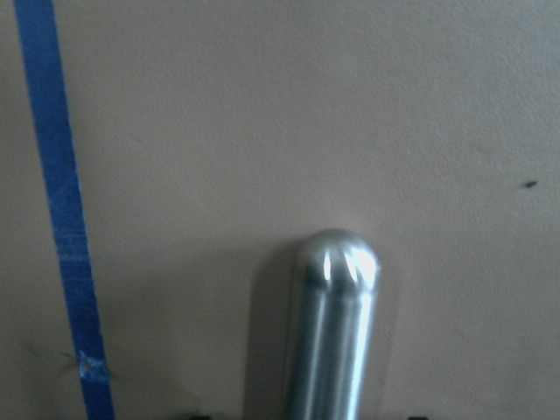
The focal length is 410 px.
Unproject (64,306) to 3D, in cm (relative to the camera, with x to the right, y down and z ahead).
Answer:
(-6.9, 3.0, 13.0)

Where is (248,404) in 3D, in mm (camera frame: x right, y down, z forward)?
(-12, 69, 145)

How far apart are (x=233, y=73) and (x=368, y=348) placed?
9.8cm

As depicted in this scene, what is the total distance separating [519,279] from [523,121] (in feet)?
0.17

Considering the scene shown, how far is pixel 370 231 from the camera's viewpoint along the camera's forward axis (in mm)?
124

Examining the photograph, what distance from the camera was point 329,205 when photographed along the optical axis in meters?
0.12

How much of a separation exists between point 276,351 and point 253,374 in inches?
0.49

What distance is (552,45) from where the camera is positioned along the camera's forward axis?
10.7 cm

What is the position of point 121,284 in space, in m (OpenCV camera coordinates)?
(-0.050, 0.023, 0.128)

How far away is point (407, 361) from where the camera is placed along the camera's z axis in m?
0.14

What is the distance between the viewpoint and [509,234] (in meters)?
0.13

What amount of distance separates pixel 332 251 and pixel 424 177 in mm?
35

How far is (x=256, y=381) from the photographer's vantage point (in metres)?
0.14

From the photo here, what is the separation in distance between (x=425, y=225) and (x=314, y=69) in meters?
0.06

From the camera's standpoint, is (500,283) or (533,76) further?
(500,283)

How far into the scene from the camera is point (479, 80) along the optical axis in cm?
11.0

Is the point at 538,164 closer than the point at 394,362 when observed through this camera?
Yes

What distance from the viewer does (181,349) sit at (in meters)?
0.14

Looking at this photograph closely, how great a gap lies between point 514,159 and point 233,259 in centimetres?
8.8

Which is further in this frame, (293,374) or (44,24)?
(293,374)

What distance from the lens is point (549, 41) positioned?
10.7cm
